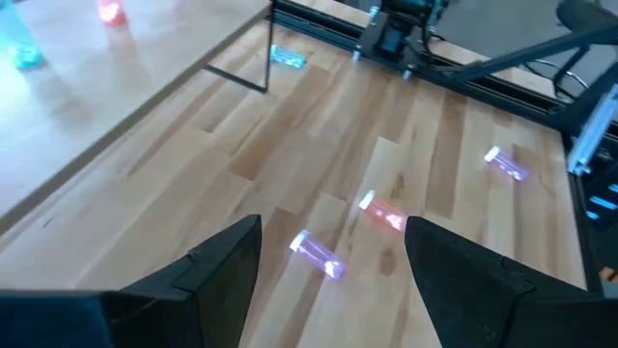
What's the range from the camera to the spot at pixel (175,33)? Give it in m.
0.330
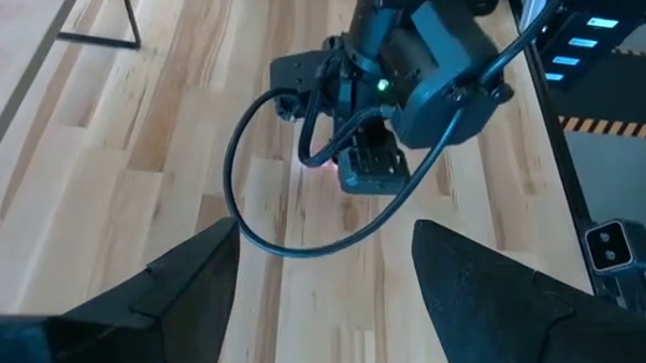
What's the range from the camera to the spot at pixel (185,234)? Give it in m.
0.384
